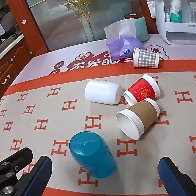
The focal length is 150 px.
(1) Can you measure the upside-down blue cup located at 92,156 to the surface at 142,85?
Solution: about 23.1 cm
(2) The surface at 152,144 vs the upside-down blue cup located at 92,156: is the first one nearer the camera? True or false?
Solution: false
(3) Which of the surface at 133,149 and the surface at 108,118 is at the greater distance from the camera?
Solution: the surface at 108,118
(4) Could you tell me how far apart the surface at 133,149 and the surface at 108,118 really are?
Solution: about 11.7 cm
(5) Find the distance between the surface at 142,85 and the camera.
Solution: about 37.7 cm
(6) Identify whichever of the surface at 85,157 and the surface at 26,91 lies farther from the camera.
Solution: the surface at 26,91
